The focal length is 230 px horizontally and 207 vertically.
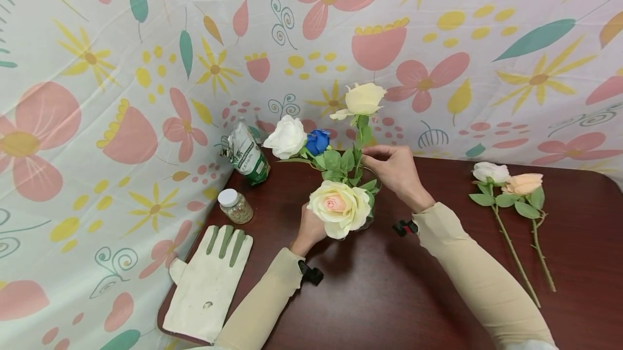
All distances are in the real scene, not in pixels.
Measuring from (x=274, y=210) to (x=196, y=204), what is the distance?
0.652 ft

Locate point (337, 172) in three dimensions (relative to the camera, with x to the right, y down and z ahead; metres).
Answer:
(0.065, -0.006, 0.438)

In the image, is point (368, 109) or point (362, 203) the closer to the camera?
point (362, 203)

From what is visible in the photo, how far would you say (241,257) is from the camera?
0.547 meters

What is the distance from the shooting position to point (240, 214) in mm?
573

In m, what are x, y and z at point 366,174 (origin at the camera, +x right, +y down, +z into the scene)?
(0.132, -0.002, 0.482)

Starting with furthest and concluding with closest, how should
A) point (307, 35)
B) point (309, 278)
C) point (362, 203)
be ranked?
point (309, 278) → point (307, 35) → point (362, 203)

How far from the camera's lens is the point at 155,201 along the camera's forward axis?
43.0 cm

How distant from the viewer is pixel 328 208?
12.17 inches

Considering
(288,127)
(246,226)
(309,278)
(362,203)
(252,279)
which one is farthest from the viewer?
(246,226)

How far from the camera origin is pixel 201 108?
521mm

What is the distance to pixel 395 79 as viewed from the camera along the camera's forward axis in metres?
0.456

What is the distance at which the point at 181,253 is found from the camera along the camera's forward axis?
22.72 inches

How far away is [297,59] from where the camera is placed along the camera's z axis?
1.510ft

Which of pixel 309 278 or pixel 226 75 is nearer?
pixel 309 278

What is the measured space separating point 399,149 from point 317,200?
0.639 ft

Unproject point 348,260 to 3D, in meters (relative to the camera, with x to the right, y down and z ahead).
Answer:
(0.104, 0.215, 0.524)

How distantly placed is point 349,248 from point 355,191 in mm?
279

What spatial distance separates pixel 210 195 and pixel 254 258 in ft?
0.714

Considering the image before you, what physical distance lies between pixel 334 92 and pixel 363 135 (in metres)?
0.156

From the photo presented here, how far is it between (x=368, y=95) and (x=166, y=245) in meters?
0.526

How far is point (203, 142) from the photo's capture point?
525mm
